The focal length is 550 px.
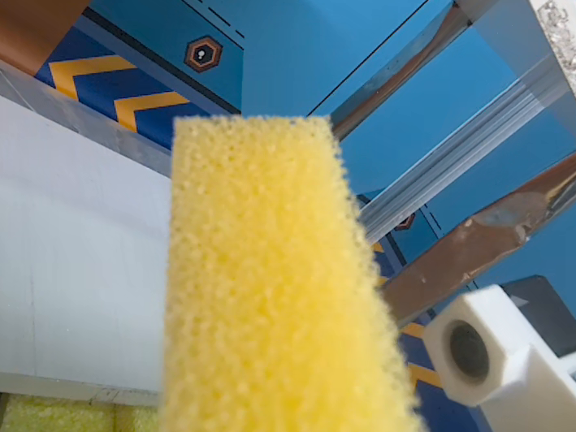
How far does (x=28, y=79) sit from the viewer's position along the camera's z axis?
21.76 inches

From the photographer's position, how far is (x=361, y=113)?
464 mm

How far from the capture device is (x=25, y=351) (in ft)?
0.901

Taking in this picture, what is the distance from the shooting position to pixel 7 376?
26.2 centimetres

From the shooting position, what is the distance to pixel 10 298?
0.934 ft

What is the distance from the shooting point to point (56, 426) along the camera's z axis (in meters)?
0.320

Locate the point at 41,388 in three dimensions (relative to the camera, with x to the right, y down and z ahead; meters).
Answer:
(-0.127, 0.082, 0.279)

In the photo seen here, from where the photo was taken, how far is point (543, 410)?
18.9 cm

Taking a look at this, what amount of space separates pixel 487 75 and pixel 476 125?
0.271ft

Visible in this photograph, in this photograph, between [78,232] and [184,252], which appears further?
[78,232]

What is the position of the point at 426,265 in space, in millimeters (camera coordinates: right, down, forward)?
(97, 32, 390)

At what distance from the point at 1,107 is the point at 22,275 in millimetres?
129

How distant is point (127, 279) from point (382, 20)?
0.476 metres

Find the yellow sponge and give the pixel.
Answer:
(291, 392)

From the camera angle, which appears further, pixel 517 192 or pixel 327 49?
pixel 327 49

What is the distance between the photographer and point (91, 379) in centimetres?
29.6

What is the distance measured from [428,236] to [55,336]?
719mm

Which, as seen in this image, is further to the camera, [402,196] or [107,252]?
[402,196]
